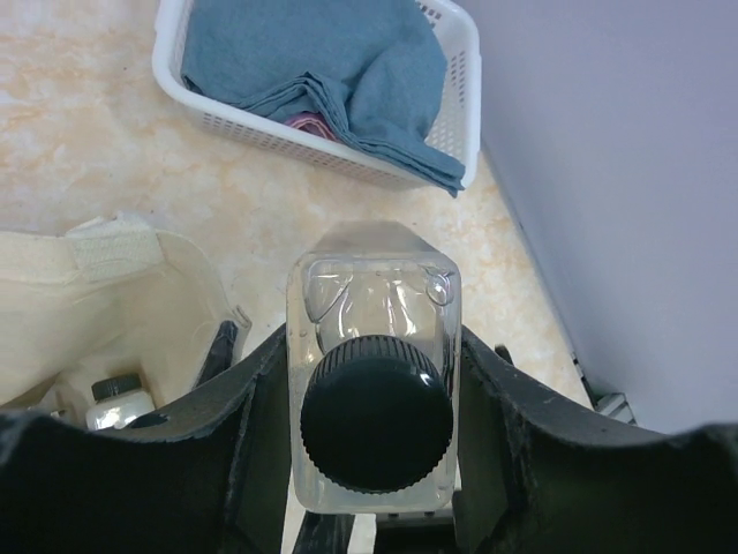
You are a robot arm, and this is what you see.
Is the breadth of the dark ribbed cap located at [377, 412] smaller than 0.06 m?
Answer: yes
